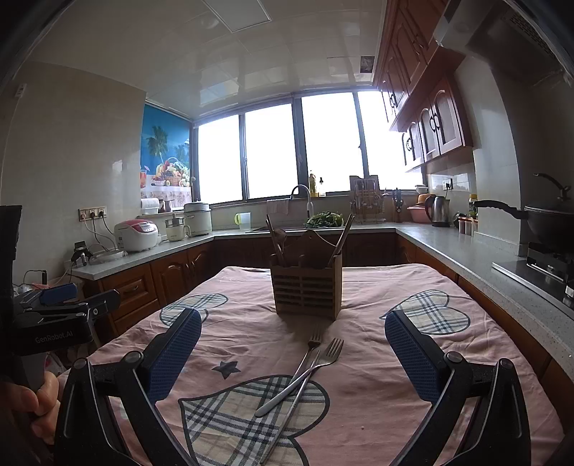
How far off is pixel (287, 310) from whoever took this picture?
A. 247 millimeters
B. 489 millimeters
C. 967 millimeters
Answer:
B
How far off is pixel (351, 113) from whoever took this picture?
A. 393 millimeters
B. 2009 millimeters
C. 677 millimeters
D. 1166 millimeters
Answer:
B
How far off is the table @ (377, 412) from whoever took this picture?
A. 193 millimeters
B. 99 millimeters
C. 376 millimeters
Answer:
A
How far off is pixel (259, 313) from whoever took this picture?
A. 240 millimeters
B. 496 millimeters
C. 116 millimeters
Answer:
B
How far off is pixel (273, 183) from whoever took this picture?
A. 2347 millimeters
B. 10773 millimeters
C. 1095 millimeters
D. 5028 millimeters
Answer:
A
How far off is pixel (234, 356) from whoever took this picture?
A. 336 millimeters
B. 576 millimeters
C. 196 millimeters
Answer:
A
